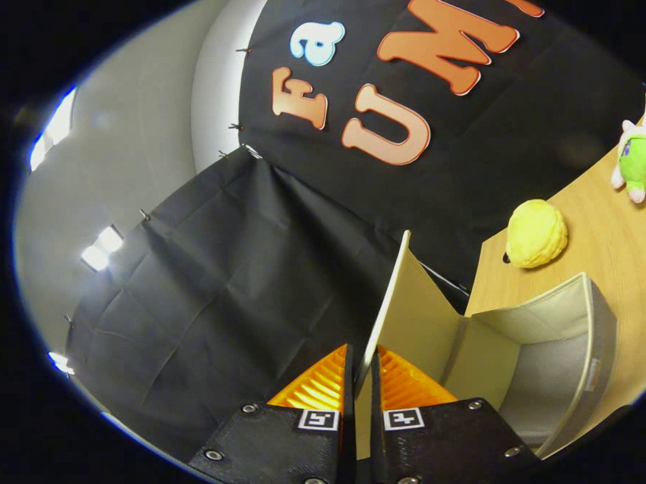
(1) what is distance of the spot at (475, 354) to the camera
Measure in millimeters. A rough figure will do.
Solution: That's 223 mm.
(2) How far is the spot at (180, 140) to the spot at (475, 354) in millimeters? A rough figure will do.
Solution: About 3140 mm.
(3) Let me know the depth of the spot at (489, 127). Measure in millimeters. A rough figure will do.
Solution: Its depth is about 462 mm.
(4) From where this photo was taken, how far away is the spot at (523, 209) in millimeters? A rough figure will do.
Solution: It's about 385 mm away.
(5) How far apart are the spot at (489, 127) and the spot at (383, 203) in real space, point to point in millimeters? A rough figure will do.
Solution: Around 580 mm, point to point.
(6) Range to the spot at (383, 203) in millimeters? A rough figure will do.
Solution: It's about 981 mm away.
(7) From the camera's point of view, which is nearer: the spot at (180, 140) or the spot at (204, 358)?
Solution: Going with the spot at (204, 358).
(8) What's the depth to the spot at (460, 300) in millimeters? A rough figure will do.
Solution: I'd say 908 mm.
